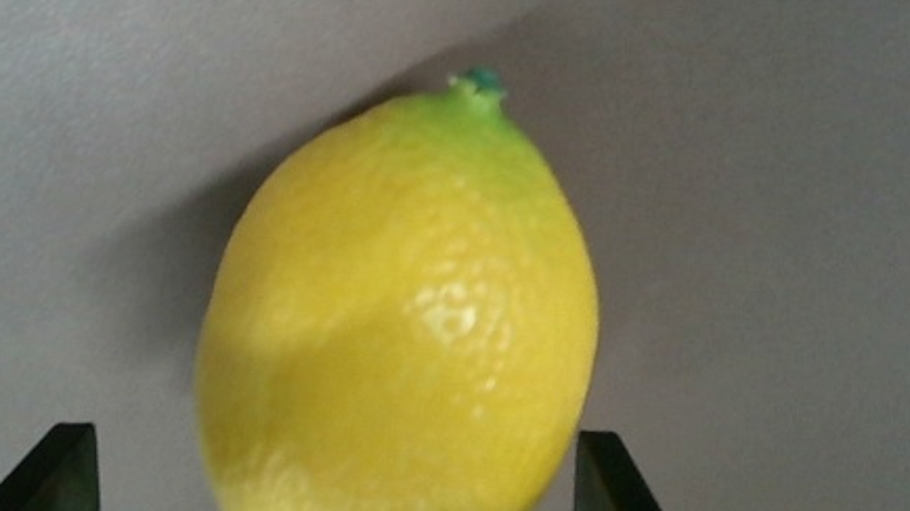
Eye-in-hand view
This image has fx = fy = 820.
The lateral offset of the yellow lemon at pixel (x=399, y=331) from the gripper fingertips is twelve millimetres to the right.
The gripper's vertical error to the yellow lemon at pixel (x=399, y=331), expressed in its own frame, is forty millimetres up.
